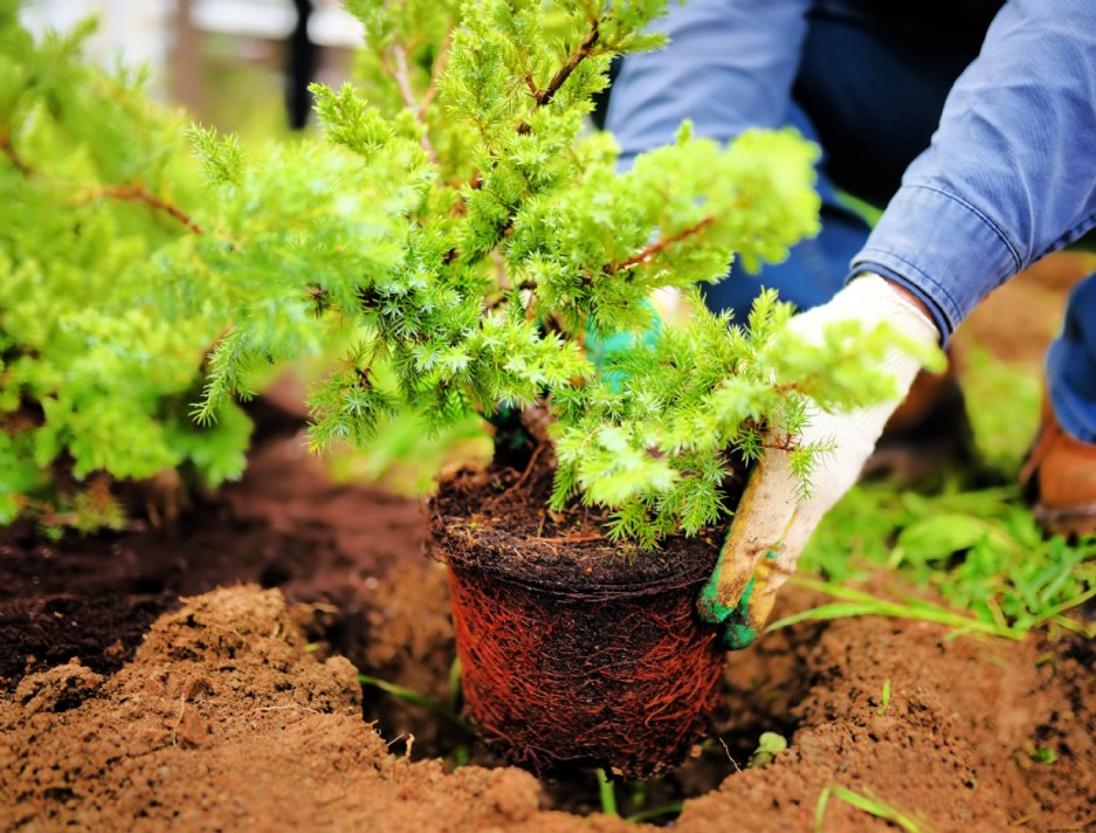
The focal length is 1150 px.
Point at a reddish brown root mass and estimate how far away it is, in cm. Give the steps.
Location: (574, 629)
Opposite edges: (445, 481), (684, 755)
Apparent size = √((684 − 445)² + (755 − 481)²) = 364 px
Actual size ≈ 18.7 cm
Depth = focal length × actual size ÷ apparent size = 1150 × 18.7 ÷ 364 = 59.1 cm
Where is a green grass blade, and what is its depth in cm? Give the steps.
Location: (419, 703)
Opposite edges: (358, 674), (478, 733)
Apparent size = √((478 − 358)² + (733 − 674)²) = 134 px
Actual size ≈ 8.0 cm
Depth = focal length × actual size ÷ apparent size = 1150 × 8.0 ÷ 134 = 68.7 cm
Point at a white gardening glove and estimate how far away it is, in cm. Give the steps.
Location: (835, 473)
Opposite edges: (722, 635), (898, 292)
Apparent size = √((898 − 722)² + (635 − 292)²) = 386 px
Actual size ≈ 19.7 cm
Depth = focal length × actual size ÷ apparent size = 1150 × 19.7 ÷ 386 = 58.7 cm
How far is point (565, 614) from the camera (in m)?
0.57
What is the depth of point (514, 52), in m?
0.55
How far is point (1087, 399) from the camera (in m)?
0.77
